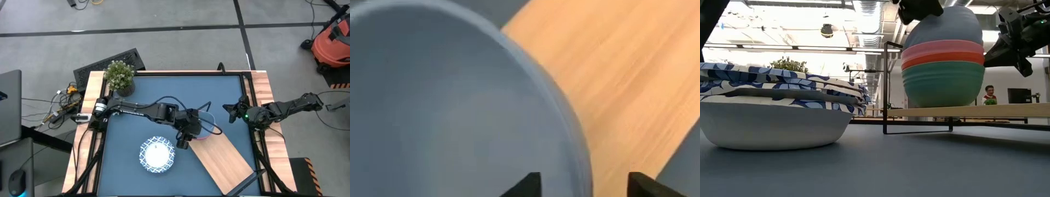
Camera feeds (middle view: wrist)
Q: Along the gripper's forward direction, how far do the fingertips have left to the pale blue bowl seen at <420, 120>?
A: Approximately 0.073 metres
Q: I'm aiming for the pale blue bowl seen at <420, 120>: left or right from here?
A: Left
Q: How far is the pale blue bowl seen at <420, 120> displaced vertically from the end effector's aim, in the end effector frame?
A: Up 0.001 metres
